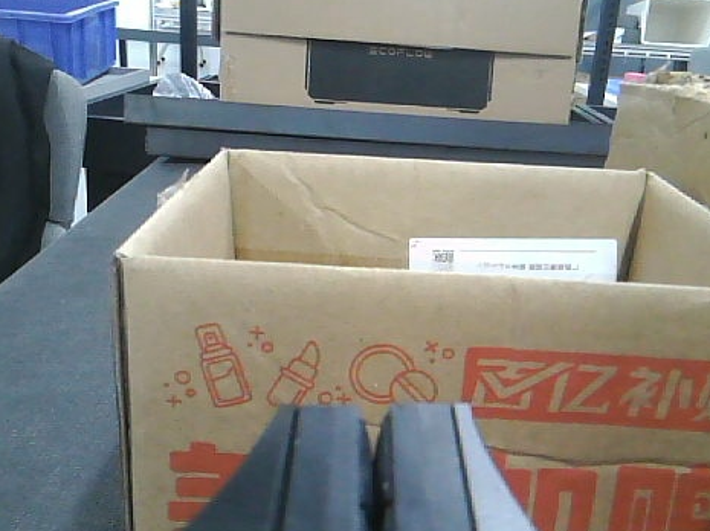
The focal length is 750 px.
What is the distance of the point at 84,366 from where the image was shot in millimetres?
482

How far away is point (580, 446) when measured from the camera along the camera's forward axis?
239mm

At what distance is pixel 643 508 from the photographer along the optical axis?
0.24 metres

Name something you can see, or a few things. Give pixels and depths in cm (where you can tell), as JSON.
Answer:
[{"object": "blue bin", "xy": [20, 22]}, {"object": "dark shelf", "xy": [362, 130], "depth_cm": 95.0}, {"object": "dark label", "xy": [400, 77], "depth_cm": 97.4}]

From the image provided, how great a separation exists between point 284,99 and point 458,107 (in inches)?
9.22

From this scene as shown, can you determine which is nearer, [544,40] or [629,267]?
[629,267]

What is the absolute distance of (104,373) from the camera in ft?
1.56

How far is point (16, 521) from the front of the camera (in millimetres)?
344

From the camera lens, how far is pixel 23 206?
1.14 meters

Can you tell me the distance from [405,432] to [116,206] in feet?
2.44

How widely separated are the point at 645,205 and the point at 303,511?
32.6 cm

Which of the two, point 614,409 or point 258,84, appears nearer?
point 614,409

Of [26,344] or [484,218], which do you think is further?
[26,344]

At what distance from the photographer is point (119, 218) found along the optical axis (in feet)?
2.49

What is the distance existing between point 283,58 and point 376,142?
0.555ft

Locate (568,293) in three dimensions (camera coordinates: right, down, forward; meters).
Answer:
(0.063, 0.008, 0.221)

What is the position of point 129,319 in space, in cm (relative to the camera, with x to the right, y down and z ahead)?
(-6.8, 1.6, 22.9)

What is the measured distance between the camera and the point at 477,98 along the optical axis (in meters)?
1.00
